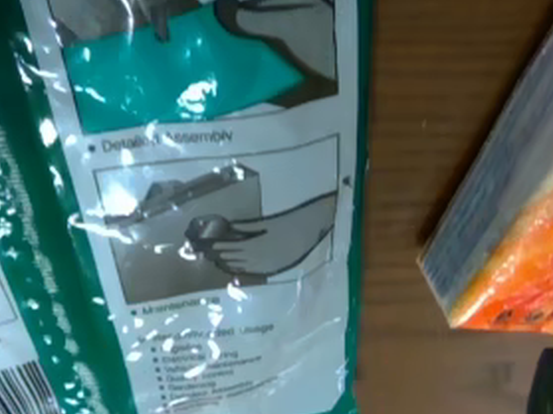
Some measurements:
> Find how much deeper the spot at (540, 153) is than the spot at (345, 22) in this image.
About 0.024 meters.
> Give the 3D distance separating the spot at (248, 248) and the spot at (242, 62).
About 0.048 meters.
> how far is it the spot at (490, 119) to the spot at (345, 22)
About 0.057 meters.
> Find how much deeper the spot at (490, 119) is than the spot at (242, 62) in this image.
About 0.042 meters.
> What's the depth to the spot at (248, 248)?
About 0.151 meters.
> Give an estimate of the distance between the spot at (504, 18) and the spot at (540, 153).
About 0.030 meters.
